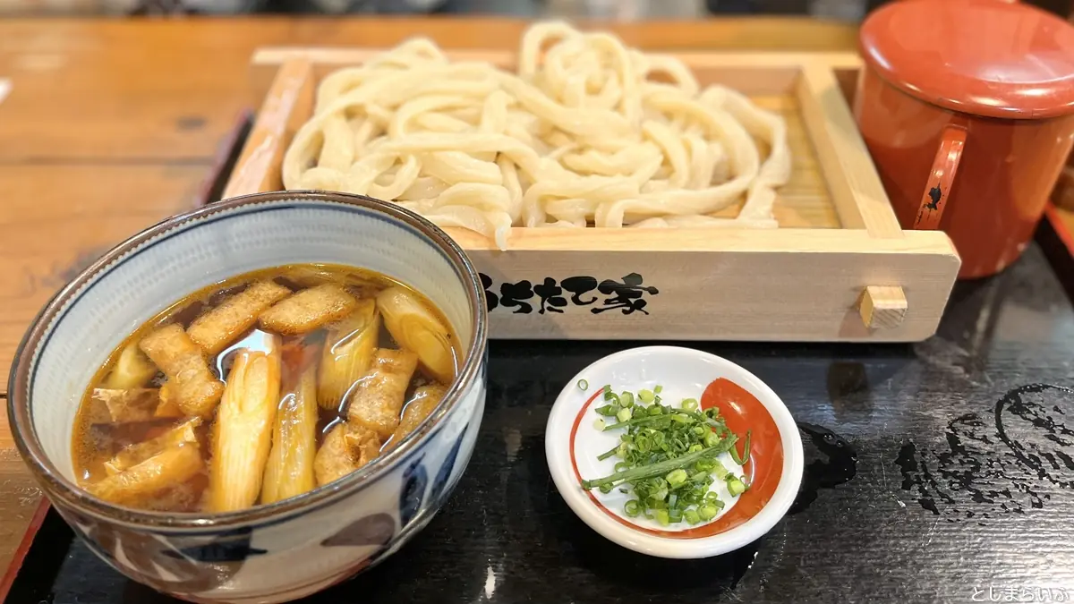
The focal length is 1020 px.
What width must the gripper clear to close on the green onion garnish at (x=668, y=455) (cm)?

5.2cm.

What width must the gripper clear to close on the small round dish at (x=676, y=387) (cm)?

8.2cm.

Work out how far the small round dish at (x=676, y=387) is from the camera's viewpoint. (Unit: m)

0.354m.

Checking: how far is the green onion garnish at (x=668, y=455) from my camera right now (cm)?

32.1cm.

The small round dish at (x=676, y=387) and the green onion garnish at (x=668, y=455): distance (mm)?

39mm.

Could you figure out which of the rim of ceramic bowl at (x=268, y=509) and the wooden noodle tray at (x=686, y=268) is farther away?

The wooden noodle tray.

